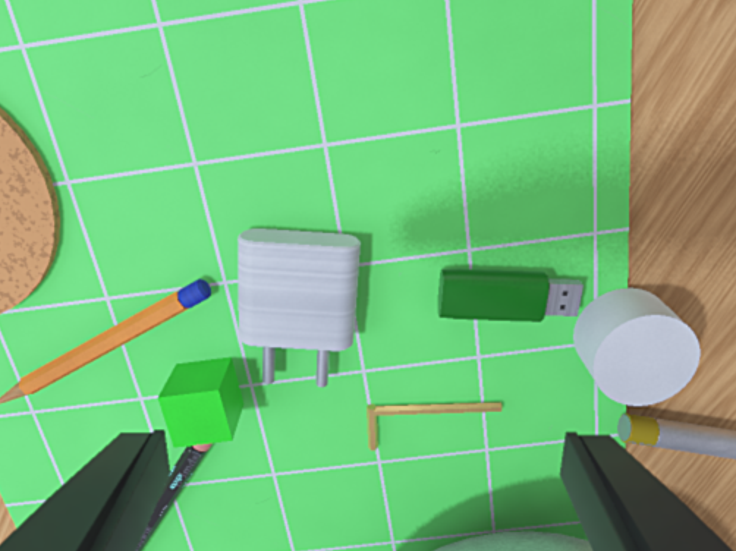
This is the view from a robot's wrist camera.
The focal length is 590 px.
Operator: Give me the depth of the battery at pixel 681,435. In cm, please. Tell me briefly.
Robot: Approximately 22.1 cm.
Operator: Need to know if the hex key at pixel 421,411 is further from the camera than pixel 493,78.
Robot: yes
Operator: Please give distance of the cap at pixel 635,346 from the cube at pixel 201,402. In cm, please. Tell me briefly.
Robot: Somewhere around 14.4 cm.
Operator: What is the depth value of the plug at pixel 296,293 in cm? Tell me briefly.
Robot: Roughly 19.3 cm.
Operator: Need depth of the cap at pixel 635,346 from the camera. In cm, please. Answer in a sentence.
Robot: I'd estimate 19.3 cm.
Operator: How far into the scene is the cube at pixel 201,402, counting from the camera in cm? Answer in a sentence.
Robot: Its depth is about 20.1 cm.
